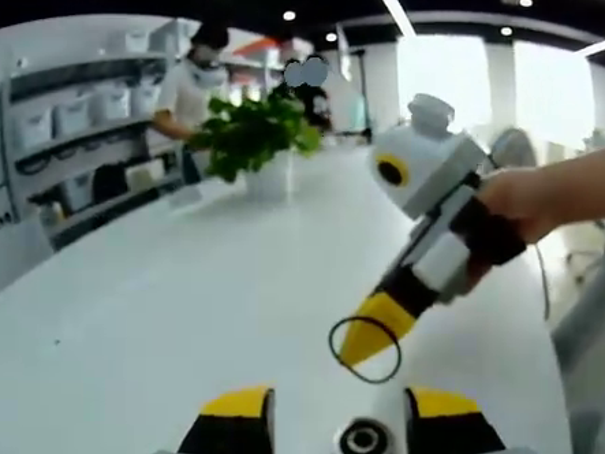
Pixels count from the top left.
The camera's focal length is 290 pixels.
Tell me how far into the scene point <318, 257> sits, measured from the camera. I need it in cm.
Approximately 43.6 cm
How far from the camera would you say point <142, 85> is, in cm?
Approximately 228.9 cm
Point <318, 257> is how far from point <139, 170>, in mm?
Approximately 2275 mm
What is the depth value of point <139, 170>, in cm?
Approximately 214.6 cm
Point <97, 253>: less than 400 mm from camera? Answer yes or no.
No
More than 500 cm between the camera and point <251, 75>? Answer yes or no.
No
